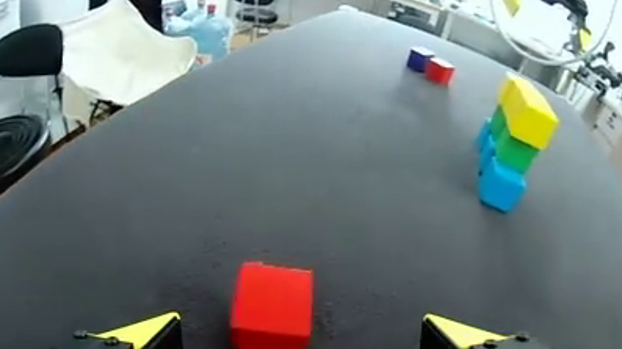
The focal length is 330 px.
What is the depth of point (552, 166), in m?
0.33
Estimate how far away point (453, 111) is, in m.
0.38
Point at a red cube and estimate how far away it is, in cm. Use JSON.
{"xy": [273, 301], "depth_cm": 12.6}
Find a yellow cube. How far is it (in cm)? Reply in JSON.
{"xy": [530, 118], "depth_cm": 19.8}
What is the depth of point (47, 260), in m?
0.14
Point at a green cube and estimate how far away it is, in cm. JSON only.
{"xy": [513, 152], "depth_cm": 22.6}
